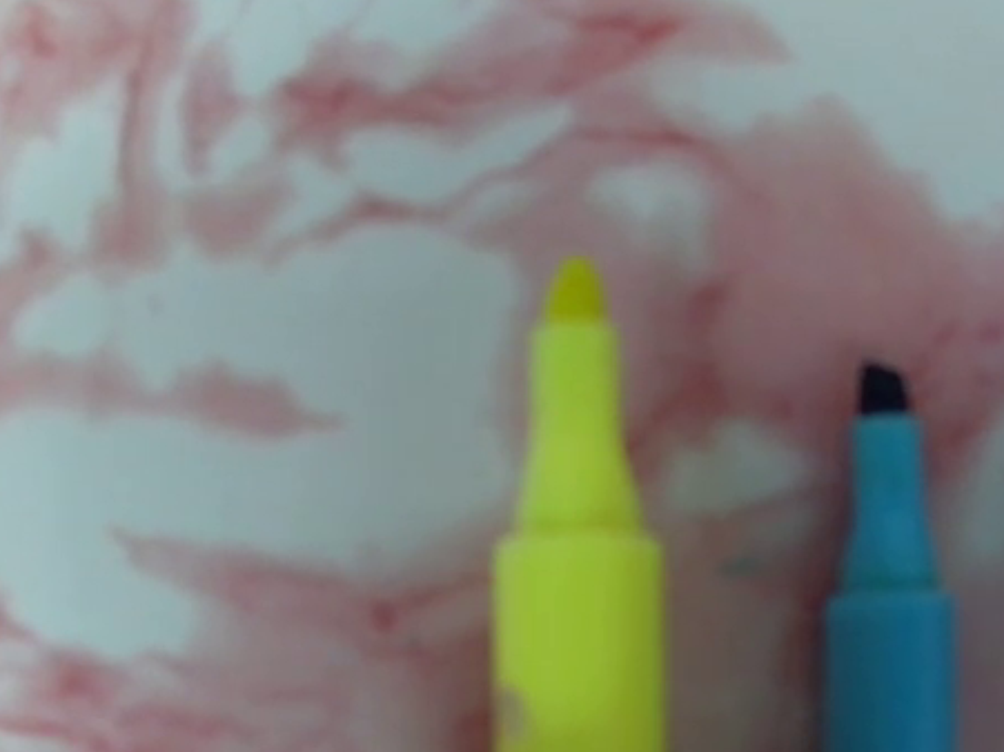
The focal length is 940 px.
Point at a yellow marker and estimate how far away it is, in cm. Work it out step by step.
Pixel: (577, 568)
Endpoints: (498, 686), (662, 682)
Size in the image = √((662 - 498)² + (686 - 682)²) = 164 px
Actual size ≈ 1.5 cm
Distance = focal length × actual size / size in the image = 940 × 1.5 / 164 = 8.6 cm
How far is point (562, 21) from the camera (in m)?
0.12
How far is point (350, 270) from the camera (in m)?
0.11
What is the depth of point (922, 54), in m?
0.12
